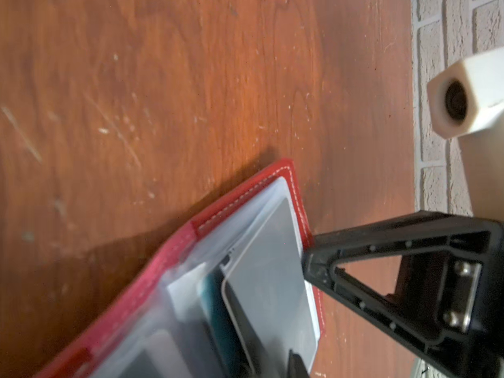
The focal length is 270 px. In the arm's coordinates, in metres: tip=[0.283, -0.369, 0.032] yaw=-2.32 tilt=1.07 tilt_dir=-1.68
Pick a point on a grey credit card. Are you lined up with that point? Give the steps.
Grey credit card: at (267, 291)
Where the gripper would land, going straight down: (271, 369)
Error right in the picture ≈ 0.001 m
Error up in the picture ≈ 0.024 m
Picture right, in the arm's axes = (cos(yaw), sin(yaw)) = (cos(-2.32), sin(-2.32)) = (-0.681, -0.732)
Picture up, in the arm's axes = (-sin(yaw), cos(yaw)) = (0.732, -0.681)
Move = error right * picture right + error up * picture up = 0.001 * (-0.681, -0.732) + 0.024 * (0.732, -0.681) = (0.017, -0.017) m
Target = tip + move = (0.283, -0.369) + (0.017, -0.017) = (0.300, -0.386) m
Distance to move = sqrt(0.017^2 + (-0.017)^2) = 0.024 m
Lined up (within 0.02 m)? 0.024 >= 0.02, so no
